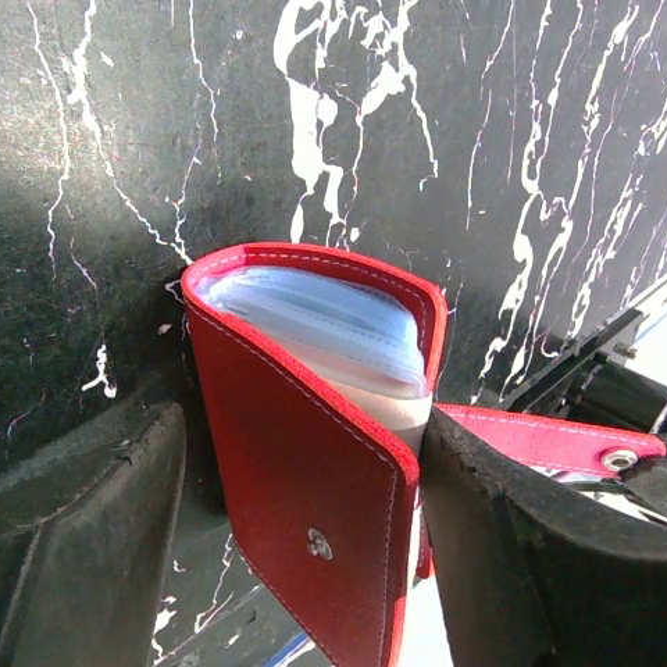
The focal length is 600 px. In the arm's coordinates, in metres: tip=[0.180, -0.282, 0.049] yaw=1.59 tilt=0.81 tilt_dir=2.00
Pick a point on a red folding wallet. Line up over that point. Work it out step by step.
Red folding wallet: pixel (318, 471)
Going straight down, the gripper lands at: (208, 350)
Offset right in the image ≈ -0.014 m (measured parallel to the ground, though from here the point appears right of the landing spot)
Offset up in the image ≈ 0.005 m (measured parallel to the ground, though from here the point appears below the landing spot)
Image right, in the arm's axes = (cos(yaw), sin(yaw)) = (cos(1.59), sin(1.59)) = (-0.019, 1.000)
Image up, in the arm's axes = (-sin(yaw), cos(yaw)) = (-1.000, -0.019)
Move = offset right × image right + offset up × image up = -0.014 × (-0.019, 1.000) + 0.005 × (-1.000, -0.019) = (-0.005, -0.014) m
Goal = tip + move = (0.180, -0.282) + (-0.005, -0.014) = (0.175, -0.296) m
Length of the move = √((-0.005)² + (-0.014)²) = 0.015 m
Lined up to begin with (within 0.02 m)? 0.015 < 0.02, so yes
